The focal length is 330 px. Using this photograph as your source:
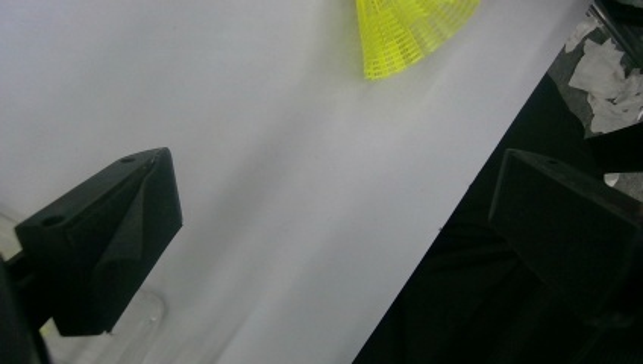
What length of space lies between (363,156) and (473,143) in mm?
82

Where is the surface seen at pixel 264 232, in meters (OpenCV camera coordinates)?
(-0.033, 0.029, 0.193)

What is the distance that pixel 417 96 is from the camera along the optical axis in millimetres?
211

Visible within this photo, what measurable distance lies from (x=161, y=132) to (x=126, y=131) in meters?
0.017

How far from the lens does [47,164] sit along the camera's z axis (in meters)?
0.161

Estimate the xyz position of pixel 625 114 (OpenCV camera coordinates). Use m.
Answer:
(1.018, -0.228, 1.096)

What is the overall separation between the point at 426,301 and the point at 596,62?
123.0 cm

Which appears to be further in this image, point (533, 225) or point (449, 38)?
point (449, 38)

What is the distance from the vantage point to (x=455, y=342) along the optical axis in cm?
28.3

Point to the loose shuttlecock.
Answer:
(413, 31)

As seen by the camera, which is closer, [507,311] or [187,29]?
[187,29]

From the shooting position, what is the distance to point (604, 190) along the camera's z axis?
0.234 feet

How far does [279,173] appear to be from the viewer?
0.192 metres

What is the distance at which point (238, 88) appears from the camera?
0.182 m

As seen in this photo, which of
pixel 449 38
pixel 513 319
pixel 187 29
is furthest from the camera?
pixel 513 319

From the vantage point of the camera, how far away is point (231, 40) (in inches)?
7.02

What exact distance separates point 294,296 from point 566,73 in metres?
1.235

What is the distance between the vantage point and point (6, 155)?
156 millimetres
